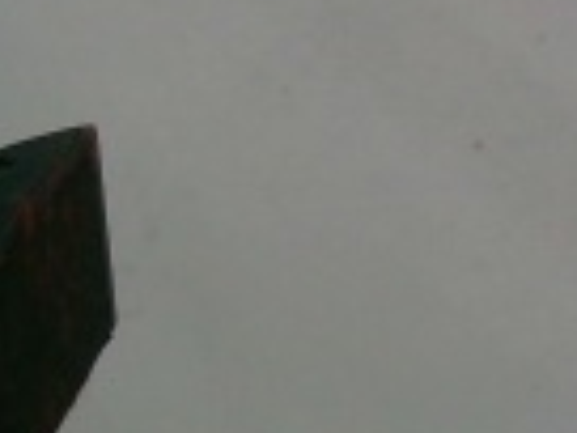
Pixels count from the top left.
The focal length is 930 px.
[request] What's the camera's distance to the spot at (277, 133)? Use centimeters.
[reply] 25.3cm
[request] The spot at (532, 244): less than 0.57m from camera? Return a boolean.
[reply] True
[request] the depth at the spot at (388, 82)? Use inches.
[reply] 9.7in
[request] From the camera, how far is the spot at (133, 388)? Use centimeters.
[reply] 26.1cm
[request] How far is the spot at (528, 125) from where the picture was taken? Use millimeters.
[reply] 239mm
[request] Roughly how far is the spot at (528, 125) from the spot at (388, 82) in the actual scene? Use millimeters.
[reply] 39mm
